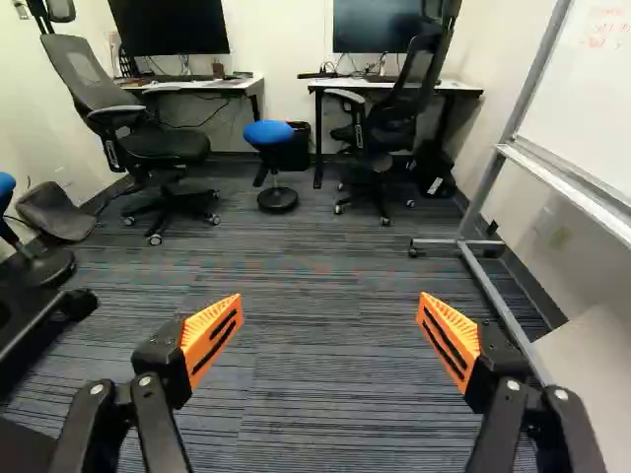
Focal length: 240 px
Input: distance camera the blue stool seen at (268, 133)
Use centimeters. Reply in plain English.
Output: The depth of the blue stool seen at (268, 133) is 144.3 cm.
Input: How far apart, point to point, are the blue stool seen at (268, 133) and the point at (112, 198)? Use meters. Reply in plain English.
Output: The actual distance between the blue stool seen at (268, 133) and the point at (112, 198) is close to 1.560 m.
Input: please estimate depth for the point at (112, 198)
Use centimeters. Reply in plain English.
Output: In camera coordinates, the point at (112, 198) has a depth of 195.8 cm.
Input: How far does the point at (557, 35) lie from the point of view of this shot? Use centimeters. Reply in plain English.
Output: The point at (557, 35) appears at a camera distance of 77.0 cm.
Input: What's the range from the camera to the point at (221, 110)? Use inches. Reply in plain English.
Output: In camera coordinates, the point at (221, 110) has a depth of 90.9 in.
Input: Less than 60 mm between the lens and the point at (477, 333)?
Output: nope
